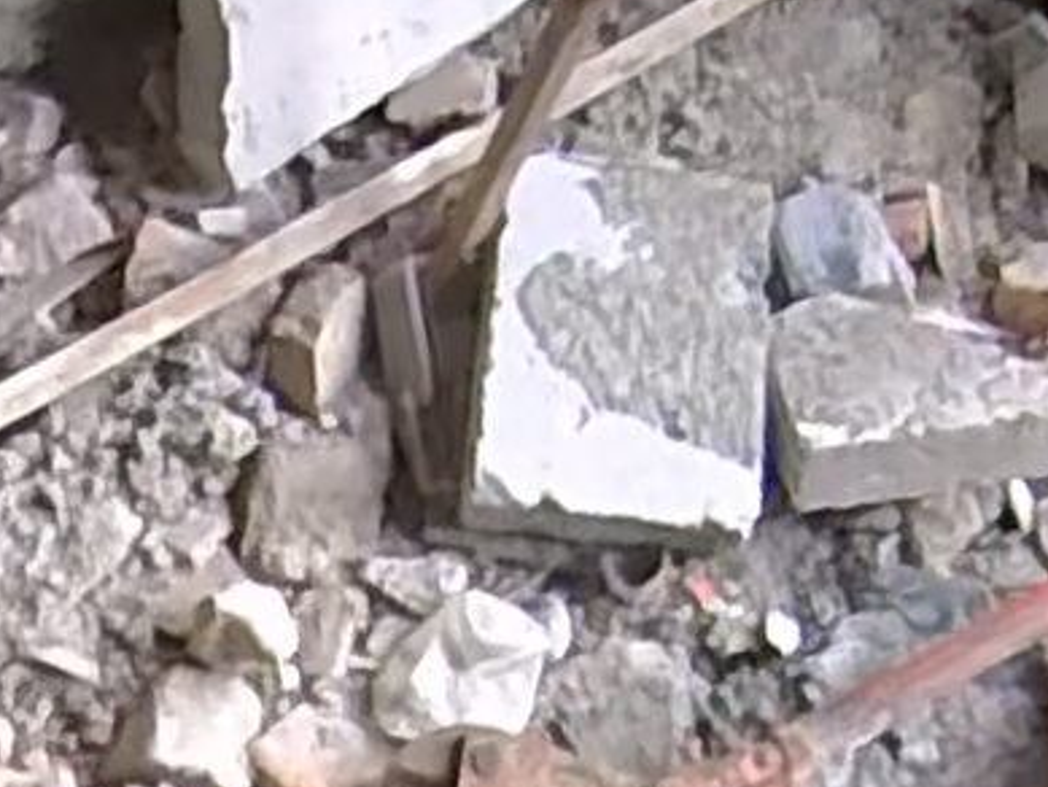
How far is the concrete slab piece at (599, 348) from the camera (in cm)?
133.1
